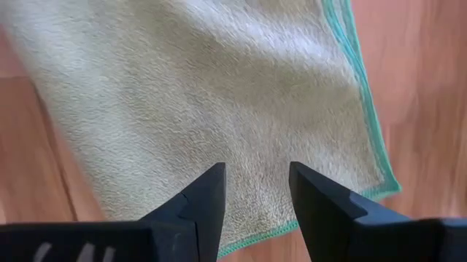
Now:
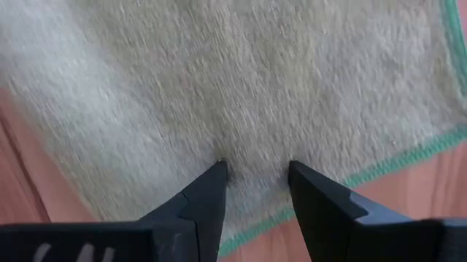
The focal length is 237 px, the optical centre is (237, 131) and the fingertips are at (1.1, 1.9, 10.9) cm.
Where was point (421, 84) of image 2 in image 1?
[351, 156]
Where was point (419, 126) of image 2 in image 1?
[351, 184]
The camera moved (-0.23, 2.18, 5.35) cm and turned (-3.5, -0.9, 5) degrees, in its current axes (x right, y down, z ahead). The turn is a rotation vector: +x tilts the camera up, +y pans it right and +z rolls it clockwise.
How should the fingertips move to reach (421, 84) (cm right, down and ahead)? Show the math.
Match in image 1: (351, 156)
Lens distortion: small
With the camera's turn undone = (351, 156) rotated by (3.5, 0.9, -5) degrees = (356, 131)
Parallax in x = 356 - 421 = -65 px
Pixels from centre = 356 - 237 = 119 px
Depth = (focal length * move right - pixels from centre * move ahead) / parallax = (237 * (-0.23) - 119 * 5.35) / (-65) = (-54.51 - 636.65) / (-65) = -691.16 / (-65) = 10.6 cm
Right of the camera = (x - centre x) * depth / focal length = (421 - 237) * 10.6 / 237 = 8.2 cm
Down from the camera = (y - centre y) * depth / focal length = (84 - 131) * 10.6 / 237 = -2.1 cm
Offset = (right, down, depth) - fingertips = (8.2, -2.1, 10.6) - (1.1, 1.9, 10.9) = (7.1, -4.0, -0.3) cm
If I closed now, would that point be between the fingertips? no
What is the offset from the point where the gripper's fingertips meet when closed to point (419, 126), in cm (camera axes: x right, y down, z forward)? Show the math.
Match in image 1: (351, 184)
Lens distortion: small
With the camera's turn undone = (351, 184) rotated by (3.5, 0.9, -5) degrees = (358, 159)
Parallax in x = 358 - 419 = -61 px
Pixels from centre = 358 - 237 = 121 px
Depth = (focal length * move right - pixels from centre * move ahead) / parallax = (237 * (-0.23) - 121 * 5.35) / (-61) = (-54.51 - 647.35) / (-61) = -701.86 / (-61) = 11.5 cm
Right of the camera = (x - centre x) * depth / focal length = (419 - 237) * 11.5 / 237 = 8.8 cm
Down from the camera = (y - centre y) * depth / focal length = (126 - 131) * 11.5 / 237 = -0.2 cm
Offset = (right, down, depth) - fingertips = (8.8, -0.2, 11.5) - (1.1, 1.9, 10.9) = (7.7, -2.1, 0.6) cm
If I closed now, would that point be between the fingertips? no
